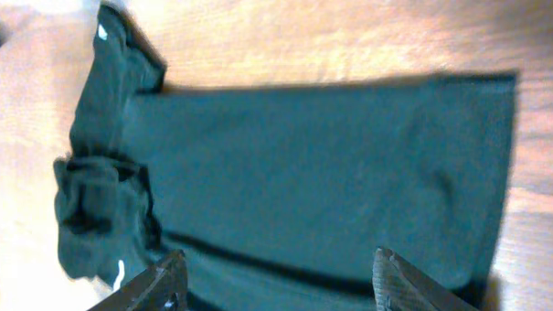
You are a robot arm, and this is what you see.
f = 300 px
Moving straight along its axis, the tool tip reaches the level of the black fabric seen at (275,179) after 175 mm.
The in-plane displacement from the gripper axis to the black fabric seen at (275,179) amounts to 3 mm to the left and 58 mm down.
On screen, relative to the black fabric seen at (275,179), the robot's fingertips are lower.
